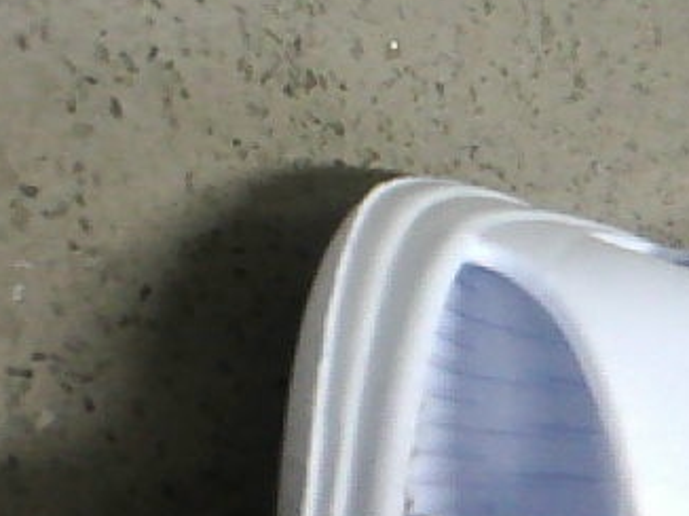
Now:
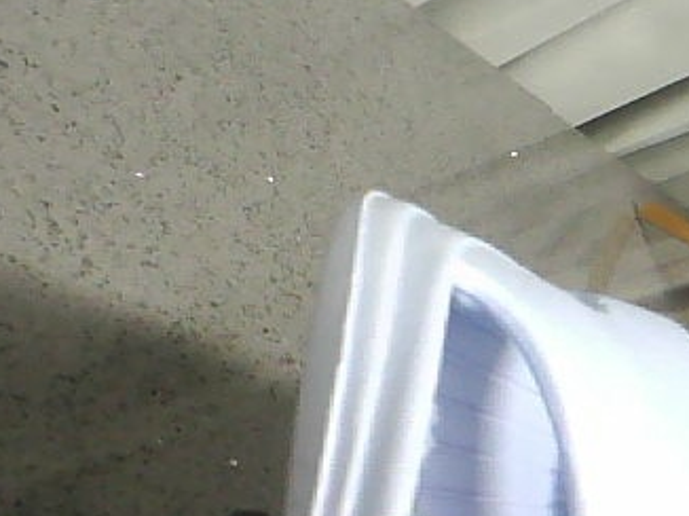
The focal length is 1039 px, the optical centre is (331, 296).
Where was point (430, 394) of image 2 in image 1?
moved
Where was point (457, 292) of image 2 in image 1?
moved
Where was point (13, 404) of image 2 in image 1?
hidden
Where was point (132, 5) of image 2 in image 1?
out of view
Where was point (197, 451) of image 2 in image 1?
hidden
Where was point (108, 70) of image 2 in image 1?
out of view
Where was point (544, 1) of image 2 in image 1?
out of view
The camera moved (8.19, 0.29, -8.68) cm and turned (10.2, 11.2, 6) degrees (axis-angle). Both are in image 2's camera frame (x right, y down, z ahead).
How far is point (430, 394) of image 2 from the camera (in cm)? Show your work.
Match in image 1: it moved, so can't triangulate
Depth by eye ≈ 10.8 cm
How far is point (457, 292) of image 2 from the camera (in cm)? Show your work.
Match in image 1: it moved, so can't triangulate
Depth by eye ≈ 13.5 cm
